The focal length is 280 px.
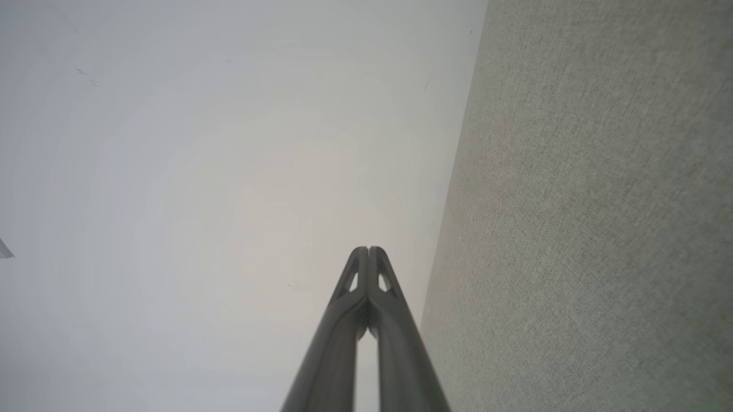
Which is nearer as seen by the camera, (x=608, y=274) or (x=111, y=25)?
(x=608, y=274)

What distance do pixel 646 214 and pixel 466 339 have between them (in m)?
0.205

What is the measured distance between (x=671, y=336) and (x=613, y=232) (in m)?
0.049

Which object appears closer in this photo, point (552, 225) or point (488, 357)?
point (552, 225)

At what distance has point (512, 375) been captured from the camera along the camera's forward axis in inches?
8.22

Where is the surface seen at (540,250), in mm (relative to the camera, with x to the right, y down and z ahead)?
(112, 14, 181)

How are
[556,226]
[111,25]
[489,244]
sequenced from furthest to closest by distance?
[111,25] > [489,244] > [556,226]

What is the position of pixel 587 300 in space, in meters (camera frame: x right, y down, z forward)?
(0.117, 0.039, 0.146)

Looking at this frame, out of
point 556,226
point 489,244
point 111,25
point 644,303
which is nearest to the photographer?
point 644,303

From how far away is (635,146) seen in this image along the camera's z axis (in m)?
0.122

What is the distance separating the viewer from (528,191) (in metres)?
0.193

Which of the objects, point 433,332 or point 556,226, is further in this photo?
point 433,332

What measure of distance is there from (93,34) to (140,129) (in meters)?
0.145

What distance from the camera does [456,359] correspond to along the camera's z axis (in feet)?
1.019

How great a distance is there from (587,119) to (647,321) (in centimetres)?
10.3

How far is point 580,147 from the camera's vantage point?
0.151m

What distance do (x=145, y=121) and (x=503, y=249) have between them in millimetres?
557

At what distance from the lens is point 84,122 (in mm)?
440

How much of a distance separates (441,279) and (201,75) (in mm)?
479

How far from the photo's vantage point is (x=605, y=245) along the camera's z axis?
0.449ft

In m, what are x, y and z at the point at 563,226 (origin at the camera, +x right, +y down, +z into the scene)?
(0.114, -0.001, 0.162)

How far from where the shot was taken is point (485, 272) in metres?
0.250

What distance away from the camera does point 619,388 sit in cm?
12.9
